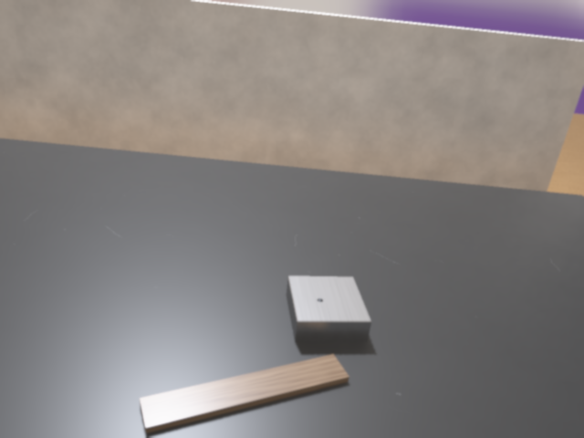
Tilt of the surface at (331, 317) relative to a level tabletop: 3°
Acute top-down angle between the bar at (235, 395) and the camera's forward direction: 64°
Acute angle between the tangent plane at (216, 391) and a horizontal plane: 0°
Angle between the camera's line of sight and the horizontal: 26°
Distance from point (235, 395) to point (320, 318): 9.7 centimeters
